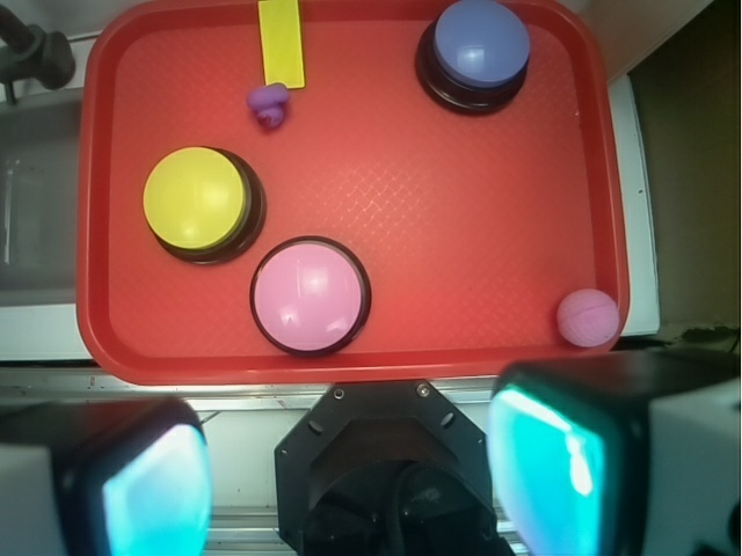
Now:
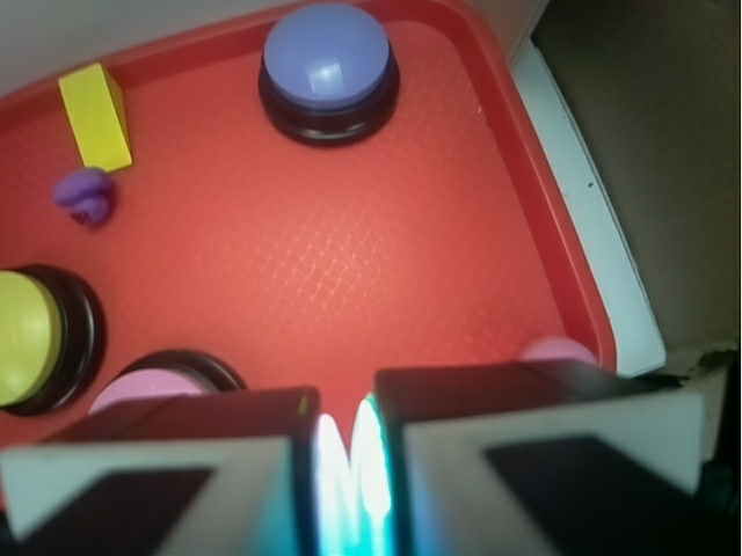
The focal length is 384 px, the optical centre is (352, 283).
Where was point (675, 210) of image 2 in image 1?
[695, 224]
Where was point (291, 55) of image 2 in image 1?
[454, 36]
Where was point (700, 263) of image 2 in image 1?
[702, 264]
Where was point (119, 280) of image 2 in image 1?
[283, 177]
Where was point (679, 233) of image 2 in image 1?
[693, 241]
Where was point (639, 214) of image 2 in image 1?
[669, 222]
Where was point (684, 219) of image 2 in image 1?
[699, 232]
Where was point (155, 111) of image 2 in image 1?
[328, 49]
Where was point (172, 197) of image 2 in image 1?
[334, 122]
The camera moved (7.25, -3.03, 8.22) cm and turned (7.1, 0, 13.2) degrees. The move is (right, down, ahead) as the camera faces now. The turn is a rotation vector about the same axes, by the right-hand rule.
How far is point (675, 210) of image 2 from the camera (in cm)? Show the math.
Match in image 1: (695, 224)
Lens distortion: too large to triangulate
Depth: about 18.9 cm
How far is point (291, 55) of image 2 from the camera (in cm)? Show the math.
Match in image 1: (454, 36)
Lens distortion: too large to triangulate
Depth: about 21.9 cm
